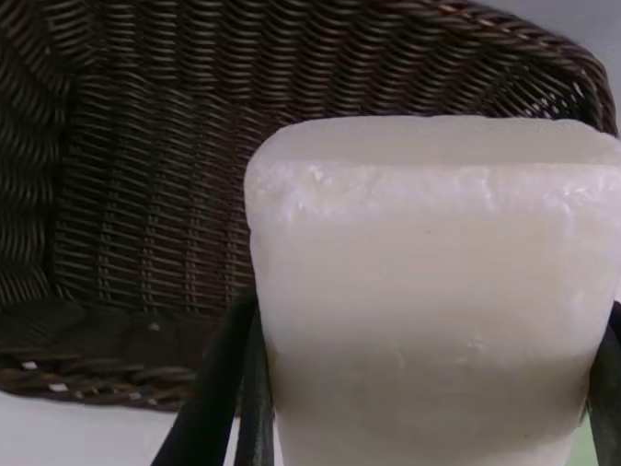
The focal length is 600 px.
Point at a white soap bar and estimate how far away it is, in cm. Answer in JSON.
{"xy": [442, 223], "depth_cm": 9.5}
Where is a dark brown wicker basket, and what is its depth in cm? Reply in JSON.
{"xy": [82, 101], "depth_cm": 30.4}
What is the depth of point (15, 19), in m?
0.245
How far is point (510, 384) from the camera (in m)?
0.112
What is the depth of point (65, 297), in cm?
28.8
